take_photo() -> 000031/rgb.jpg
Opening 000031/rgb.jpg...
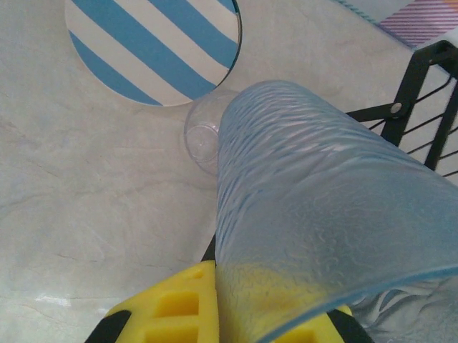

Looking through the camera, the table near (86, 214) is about 359 mm away.
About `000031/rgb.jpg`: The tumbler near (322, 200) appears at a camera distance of 73 mm.
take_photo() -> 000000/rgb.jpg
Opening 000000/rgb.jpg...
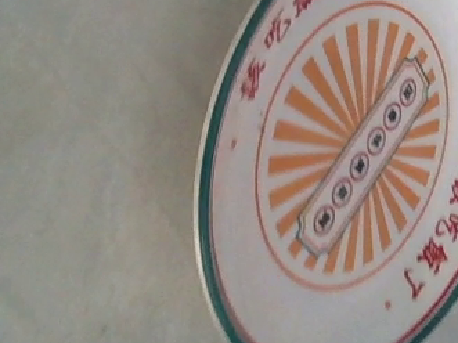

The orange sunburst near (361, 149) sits 237 mm from the camera.
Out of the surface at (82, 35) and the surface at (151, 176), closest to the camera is the surface at (82, 35).
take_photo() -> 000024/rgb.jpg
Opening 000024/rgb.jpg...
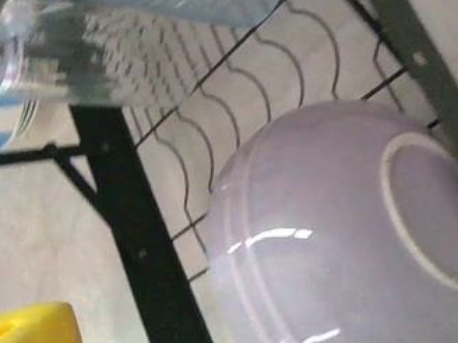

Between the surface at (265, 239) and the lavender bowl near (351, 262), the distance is 34 mm.
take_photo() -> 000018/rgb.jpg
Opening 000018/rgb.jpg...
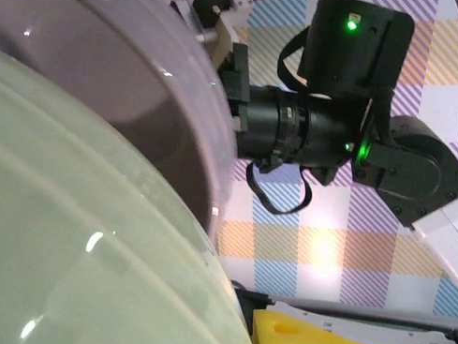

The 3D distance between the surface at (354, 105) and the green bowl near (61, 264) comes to 266 mm.
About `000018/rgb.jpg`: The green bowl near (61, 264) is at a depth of 51 mm.
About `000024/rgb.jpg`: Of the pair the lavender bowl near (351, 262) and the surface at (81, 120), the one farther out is the surface at (81, 120).
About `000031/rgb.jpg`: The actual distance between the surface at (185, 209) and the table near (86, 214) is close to 127 mm.
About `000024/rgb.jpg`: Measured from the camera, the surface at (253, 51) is 413 mm away.
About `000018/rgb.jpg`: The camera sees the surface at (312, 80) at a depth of 271 mm.
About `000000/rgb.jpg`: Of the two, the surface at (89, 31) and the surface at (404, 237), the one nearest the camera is the surface at (89, 31).
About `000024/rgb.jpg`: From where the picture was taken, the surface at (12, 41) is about 348 mm away.
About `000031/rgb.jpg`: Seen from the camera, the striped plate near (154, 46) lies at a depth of 341 mm.
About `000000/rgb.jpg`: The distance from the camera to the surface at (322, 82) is 212 mm.
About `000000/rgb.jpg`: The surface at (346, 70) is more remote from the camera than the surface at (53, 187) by 59 mm.
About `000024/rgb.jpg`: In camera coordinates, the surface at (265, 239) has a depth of 209 mm.
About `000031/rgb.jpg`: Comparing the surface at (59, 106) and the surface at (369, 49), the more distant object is the surface at (369, 49).
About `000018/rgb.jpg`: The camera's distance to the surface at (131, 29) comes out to 100 mm.
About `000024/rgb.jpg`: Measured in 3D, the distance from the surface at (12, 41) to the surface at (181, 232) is 223 mm.
